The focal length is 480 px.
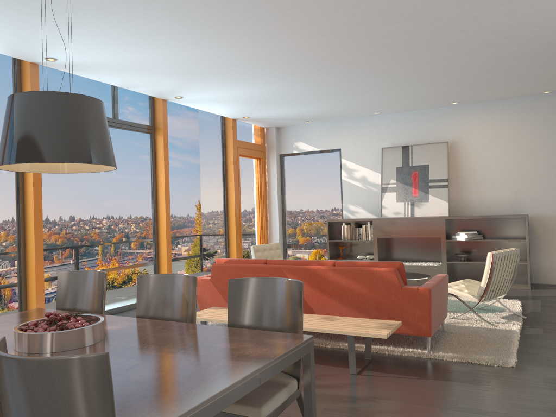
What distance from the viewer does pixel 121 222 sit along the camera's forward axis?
689cm

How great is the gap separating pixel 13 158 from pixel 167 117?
216 inches

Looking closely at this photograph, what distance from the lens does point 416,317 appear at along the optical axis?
4.29m

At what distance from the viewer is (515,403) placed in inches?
128

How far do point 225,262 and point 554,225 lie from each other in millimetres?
5799

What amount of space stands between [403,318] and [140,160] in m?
4.66

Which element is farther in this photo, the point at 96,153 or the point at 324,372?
the point at 324,372

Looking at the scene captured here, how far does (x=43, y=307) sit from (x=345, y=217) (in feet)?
19.1

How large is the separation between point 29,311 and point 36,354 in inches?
47.4

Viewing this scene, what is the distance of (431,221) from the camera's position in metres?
8.19

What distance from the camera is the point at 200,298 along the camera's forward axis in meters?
5.41

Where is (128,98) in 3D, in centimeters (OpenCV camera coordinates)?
(-221, -156, 710)

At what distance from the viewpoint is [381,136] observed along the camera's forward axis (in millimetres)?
9289

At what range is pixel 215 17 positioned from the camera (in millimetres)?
4429

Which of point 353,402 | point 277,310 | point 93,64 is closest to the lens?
point 277,310

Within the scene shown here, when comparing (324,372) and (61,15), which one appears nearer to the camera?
(324,372)

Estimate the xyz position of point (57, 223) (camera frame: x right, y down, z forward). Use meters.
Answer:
(-2.73, 0.24, 5.96)

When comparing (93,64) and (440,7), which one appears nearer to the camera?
(440,7)

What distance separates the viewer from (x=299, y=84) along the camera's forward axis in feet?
22.5

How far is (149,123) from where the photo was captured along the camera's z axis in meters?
7.47

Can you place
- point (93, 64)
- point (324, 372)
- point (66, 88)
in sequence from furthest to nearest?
point (66, 88) → point (93, 64) → point (324, 372)

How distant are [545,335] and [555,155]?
416 centimetres

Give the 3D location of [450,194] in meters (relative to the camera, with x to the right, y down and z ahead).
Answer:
(3.11, -0.18, 8.70)
